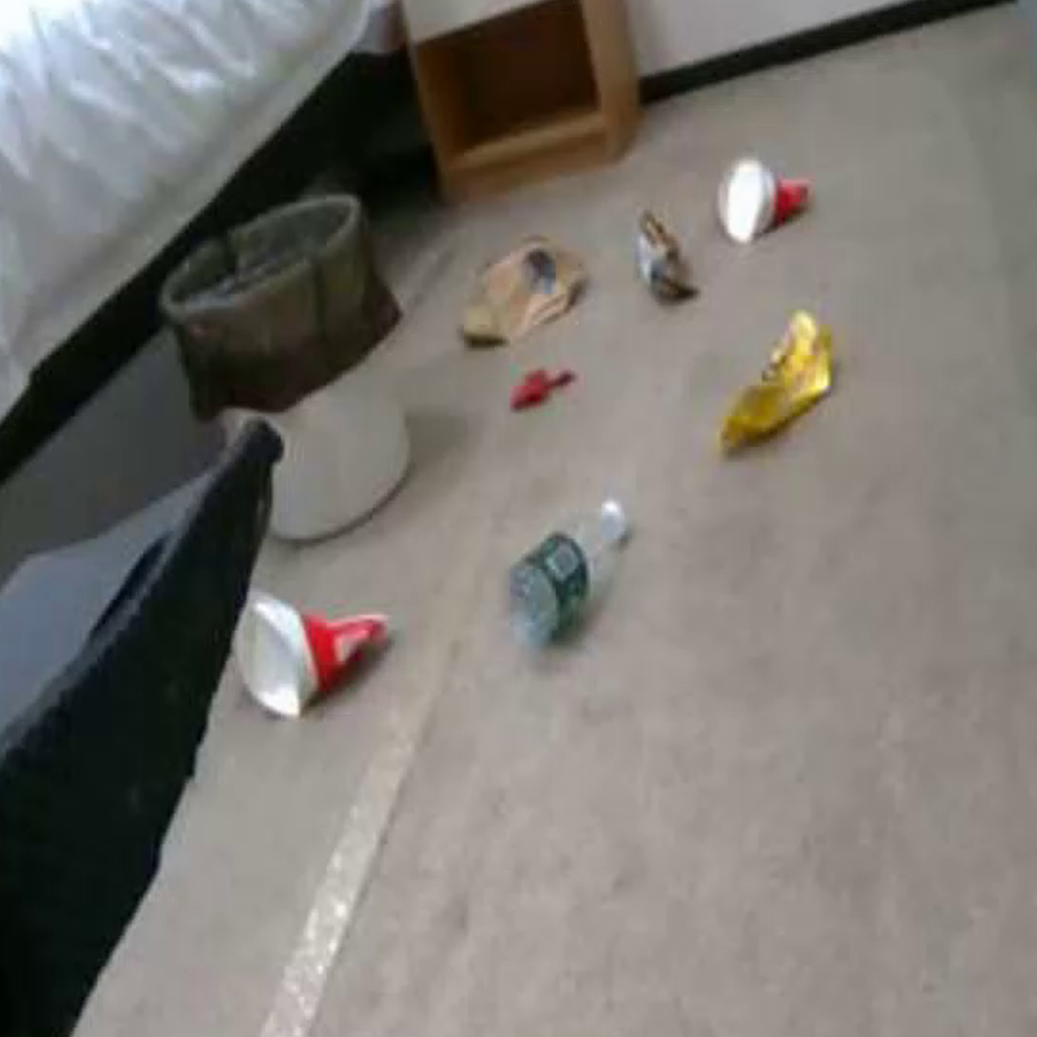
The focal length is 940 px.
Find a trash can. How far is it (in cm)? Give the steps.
Position in the image: (279, 304)
Edge pixels: (195, 411), (378, 344)
Size in pixels = sqrt((378 - 195)^2 + (411 - 344)^2) = 195 px
True size ≈ 22.0 cm
Distance = focal length * true size / size in pixels = 940 * 22.0 / 195 = 106.1 cm
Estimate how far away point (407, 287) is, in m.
1.761
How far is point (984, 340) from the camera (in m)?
1.064
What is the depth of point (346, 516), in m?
1.157
